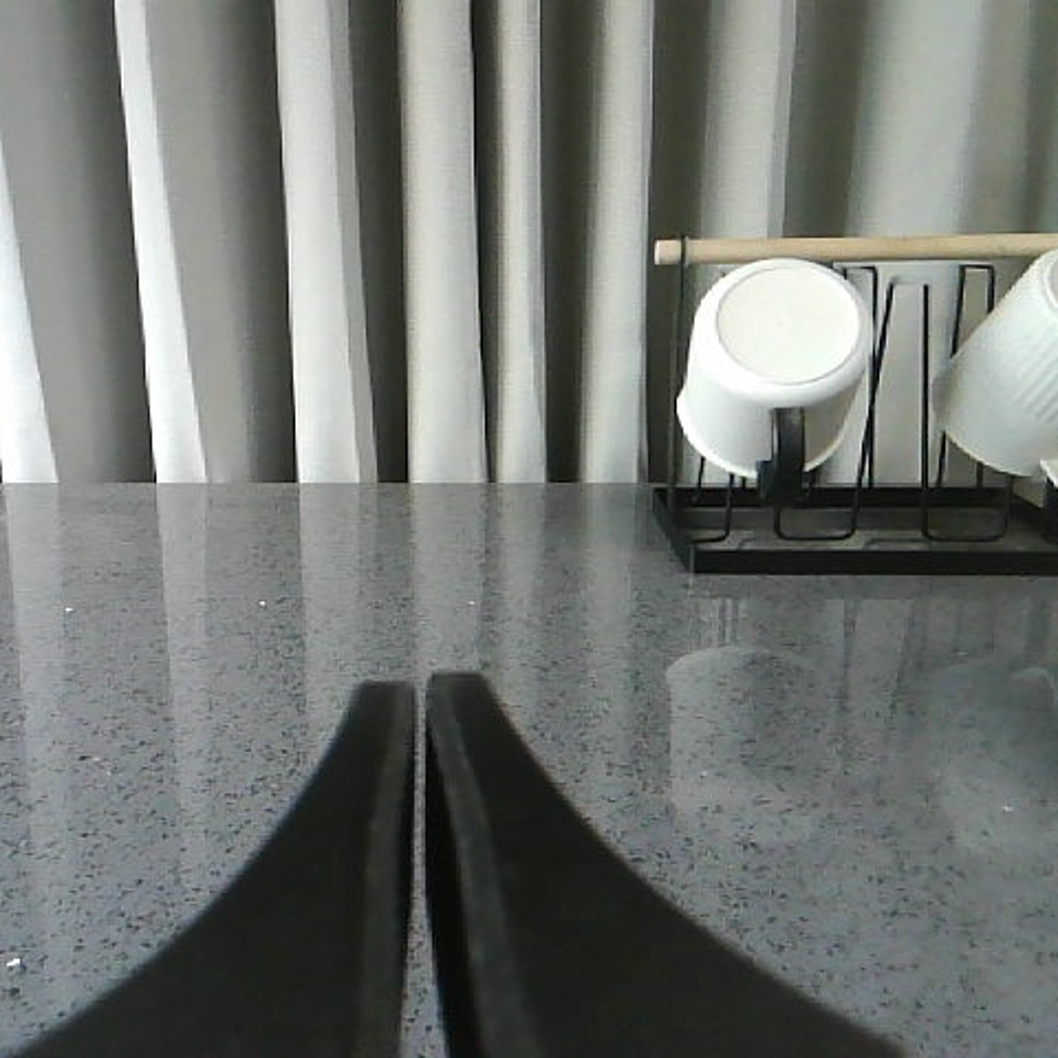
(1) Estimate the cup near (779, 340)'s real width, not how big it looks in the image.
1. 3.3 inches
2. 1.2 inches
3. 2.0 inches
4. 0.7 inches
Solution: 1
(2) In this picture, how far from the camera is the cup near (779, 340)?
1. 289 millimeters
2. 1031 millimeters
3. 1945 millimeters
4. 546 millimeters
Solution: 4
